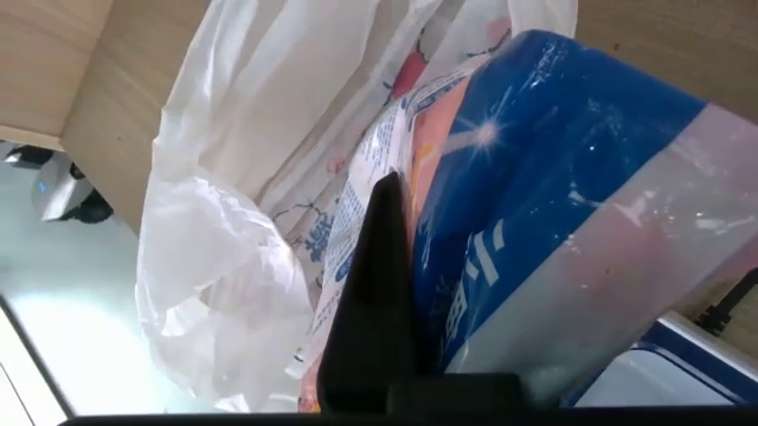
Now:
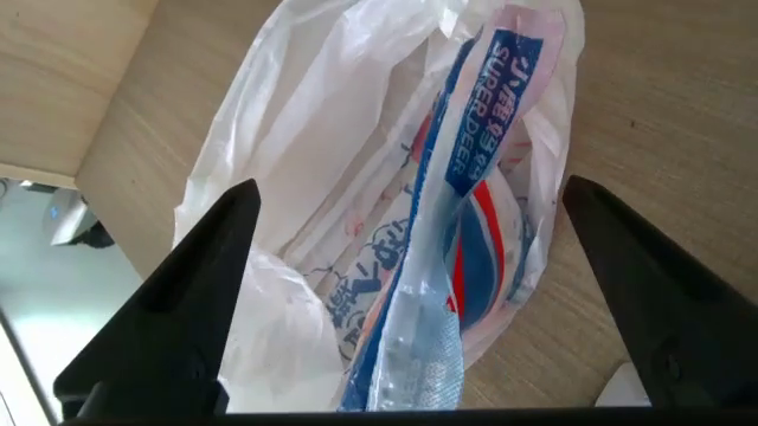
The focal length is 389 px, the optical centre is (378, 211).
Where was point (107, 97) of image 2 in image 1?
[85, 53]
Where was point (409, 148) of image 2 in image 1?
[391, 86]
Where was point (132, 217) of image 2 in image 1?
[118, 172]
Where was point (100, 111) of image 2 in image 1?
[79, 68]
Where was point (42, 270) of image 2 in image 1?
[34, 248]
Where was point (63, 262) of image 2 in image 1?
[55, 239]
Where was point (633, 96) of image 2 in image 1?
[611, 18]
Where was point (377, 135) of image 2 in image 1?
[359, 73]
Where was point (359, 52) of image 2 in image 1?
out of view
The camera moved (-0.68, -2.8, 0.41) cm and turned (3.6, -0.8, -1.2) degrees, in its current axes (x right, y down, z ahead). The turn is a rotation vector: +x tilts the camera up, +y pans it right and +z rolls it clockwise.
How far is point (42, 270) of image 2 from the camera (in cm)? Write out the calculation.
Match in image 1: (34, 248)
Lens distortion: small
Corrected for the turn = (34, 248) rotated by (-3.6, 0.8, 1.2) degrees = (40, 265)
Shift in y = 265 - 270 = -5 px, too small to triangulate
Depth ≈ 180.7 cm
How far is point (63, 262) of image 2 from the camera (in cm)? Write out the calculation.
Match in image 1: (55, 239)
Lens distortion: small
Corrected for the turn = (55, 239) rotated by (-3.6, 0.8, 1.2) degrees = (61, 257)
Shift in y = 257 - 262 = -5 px, too small to triangulate
Depth ≈ 173.9 cm
